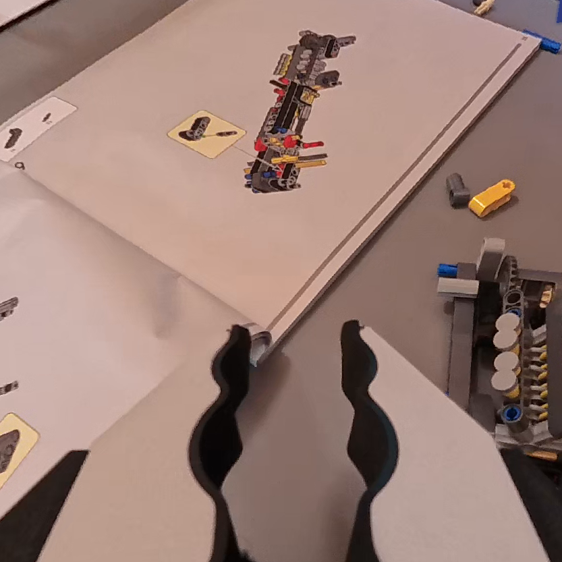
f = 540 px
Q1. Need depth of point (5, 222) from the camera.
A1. 25.1 cm

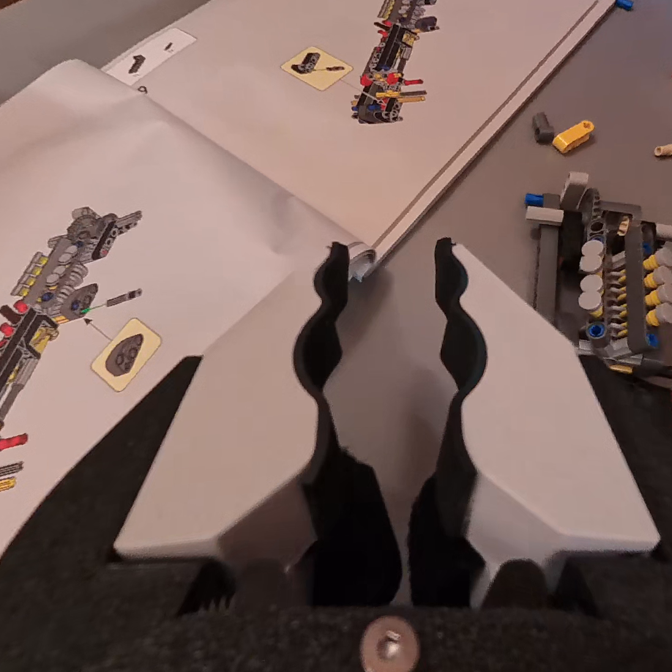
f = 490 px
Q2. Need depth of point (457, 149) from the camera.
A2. 24.3 cm

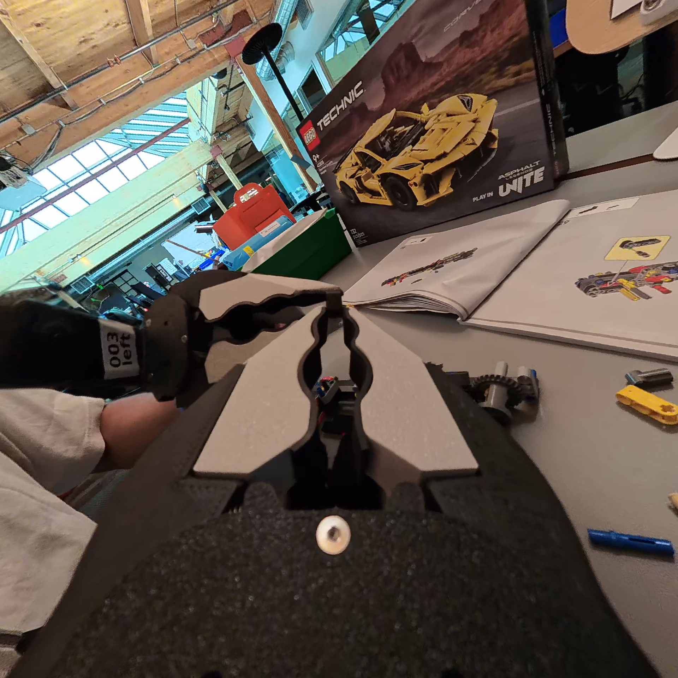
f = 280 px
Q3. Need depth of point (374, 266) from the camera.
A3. 51.9 cm

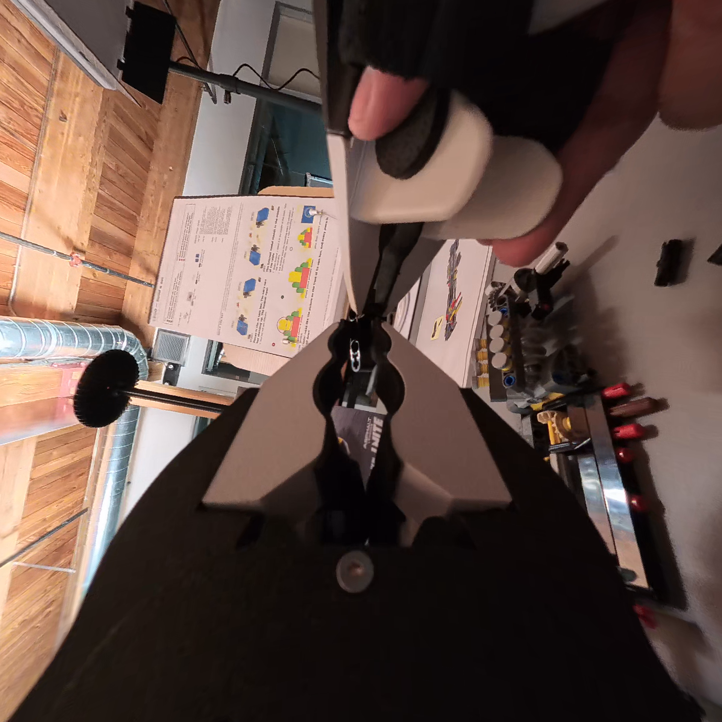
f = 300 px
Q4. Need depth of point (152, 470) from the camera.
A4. 377.8 cm

